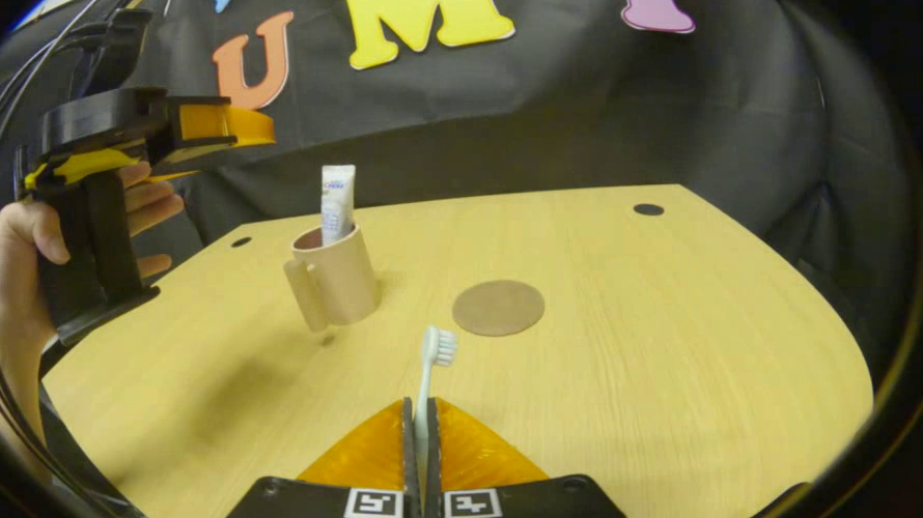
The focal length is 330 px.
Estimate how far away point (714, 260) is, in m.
0.291
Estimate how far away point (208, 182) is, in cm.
87.8
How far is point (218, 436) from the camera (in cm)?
19.6
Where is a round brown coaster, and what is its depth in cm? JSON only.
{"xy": [498, 306], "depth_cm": 31.1}
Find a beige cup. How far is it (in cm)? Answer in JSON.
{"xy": [336, 278], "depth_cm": 29.9}
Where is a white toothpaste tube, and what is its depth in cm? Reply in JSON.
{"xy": [336, 202], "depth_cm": 29.2}
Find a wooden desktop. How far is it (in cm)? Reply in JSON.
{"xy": [640, 360], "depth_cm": 20.6}
